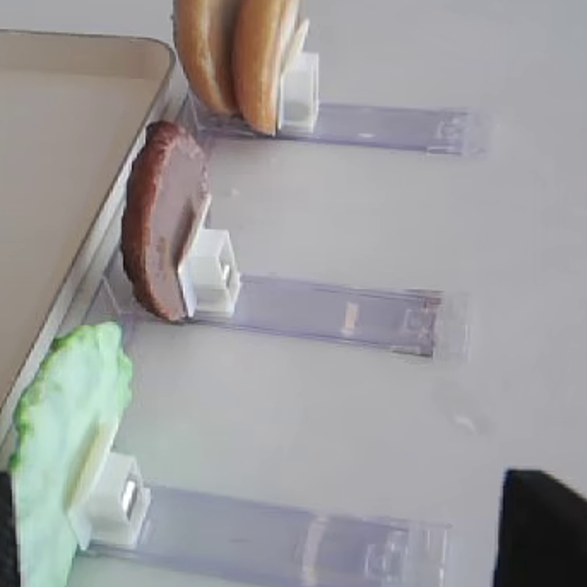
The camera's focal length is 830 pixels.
Right or left: which way to slide the gripper toward the lettuce leaf? Answer in a sentence.
=> It's left for the lettuce leaf.
What is the distance that the fingertips are from the patty? Use mm. Answer in a sentence.
=> It's 262 millimetres.
Would the hand remain short of the lettuce leaf following a 300 millimetres forward move along its axis?
=> no
